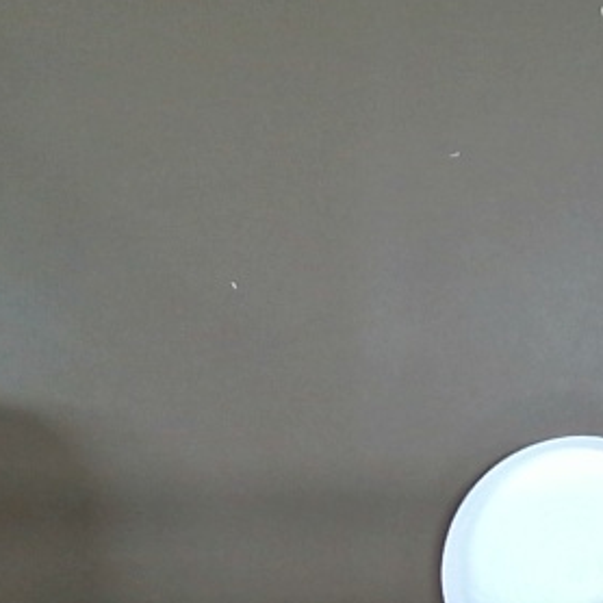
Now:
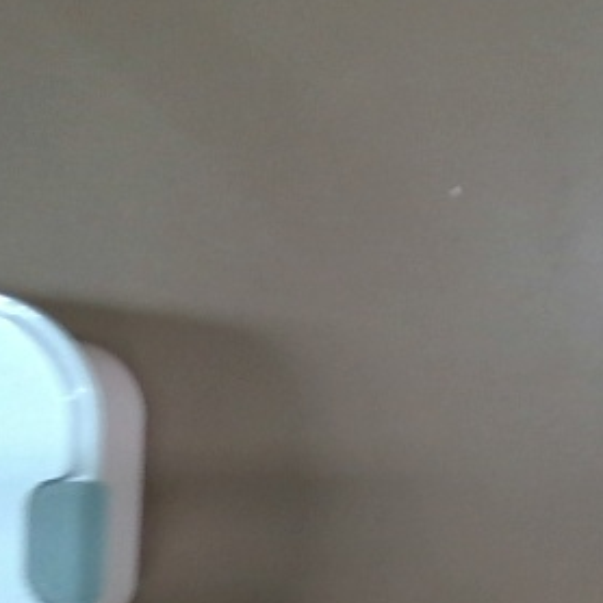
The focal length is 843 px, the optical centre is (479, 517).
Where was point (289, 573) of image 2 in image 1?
out of view
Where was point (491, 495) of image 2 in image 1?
[274, 580]
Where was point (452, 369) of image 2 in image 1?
[234, 456]
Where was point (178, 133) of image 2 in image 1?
out of view
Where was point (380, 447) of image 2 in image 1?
[165, 531]
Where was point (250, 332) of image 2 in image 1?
[37, 418]
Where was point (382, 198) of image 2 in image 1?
[164, 291]
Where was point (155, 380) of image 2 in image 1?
out of view
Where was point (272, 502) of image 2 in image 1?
[60, 582]
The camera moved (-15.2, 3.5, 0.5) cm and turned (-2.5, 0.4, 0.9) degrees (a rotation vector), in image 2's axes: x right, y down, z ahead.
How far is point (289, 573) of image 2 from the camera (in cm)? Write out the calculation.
In image 1: out of view, so can't triangulate
Depth ≈ 57.9 cm
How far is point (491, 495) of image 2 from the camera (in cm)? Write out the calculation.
In image 1: (274, 580)
Lens distortion: small
With the camera's turn undone = (274, 580) rotated by (2.5, -0.4, -0.9) degrees = (269, 546)
Parallax in x = 269 − 491 = -222 px
Pixels from centre = 269 − 479 = -210 px
Depth = (focal length × move right − pixels from centre × move ahead) ÷ parallax = (843 × (-15.2) − (-210) × 0.5) ÷ (-222) = (-12813.6 − (-105)) ÷ (-222) = -12708.6 ÷ (-222) = 57.2 cm
